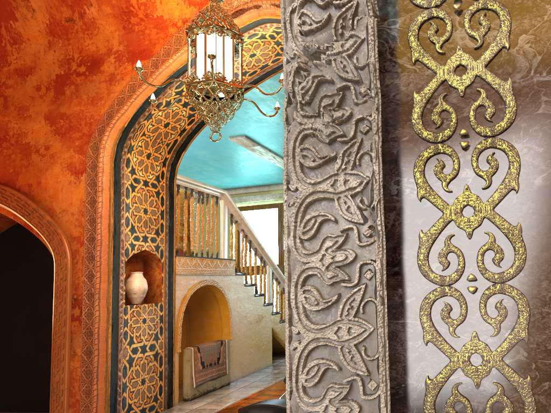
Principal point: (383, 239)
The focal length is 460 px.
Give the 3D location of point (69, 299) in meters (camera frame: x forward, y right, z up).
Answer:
(5.08, -3.50, -0.67)

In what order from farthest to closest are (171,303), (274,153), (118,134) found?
(274,153) > (171,303) > (118,134)

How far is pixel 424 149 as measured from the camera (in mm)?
1118

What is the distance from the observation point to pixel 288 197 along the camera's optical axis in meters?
1.08

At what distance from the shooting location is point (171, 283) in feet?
19.9

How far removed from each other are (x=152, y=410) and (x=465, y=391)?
570 centimetres

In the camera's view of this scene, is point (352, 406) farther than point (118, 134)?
No

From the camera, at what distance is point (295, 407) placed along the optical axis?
103cm

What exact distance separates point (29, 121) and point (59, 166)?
2.45 feet

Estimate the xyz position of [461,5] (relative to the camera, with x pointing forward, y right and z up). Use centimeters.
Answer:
(113, 18, 58)

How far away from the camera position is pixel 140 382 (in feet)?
17.8

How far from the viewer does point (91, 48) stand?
530cm

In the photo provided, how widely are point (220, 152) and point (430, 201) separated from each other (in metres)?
9.72

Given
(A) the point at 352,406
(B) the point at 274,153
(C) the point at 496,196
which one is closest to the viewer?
(A) the point at 352,406

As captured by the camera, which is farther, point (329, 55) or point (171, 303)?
point (171, 303)

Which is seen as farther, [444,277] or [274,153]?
[274,153]

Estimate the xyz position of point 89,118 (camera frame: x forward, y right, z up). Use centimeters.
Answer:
(526, -343, 139)

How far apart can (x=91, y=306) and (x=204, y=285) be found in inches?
79.4

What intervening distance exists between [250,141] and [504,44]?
343 inches

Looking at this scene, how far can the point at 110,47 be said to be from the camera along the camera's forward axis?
5.26 metres

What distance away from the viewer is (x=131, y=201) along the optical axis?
17.8ft

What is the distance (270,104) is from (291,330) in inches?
277

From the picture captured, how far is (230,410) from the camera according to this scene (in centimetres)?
160
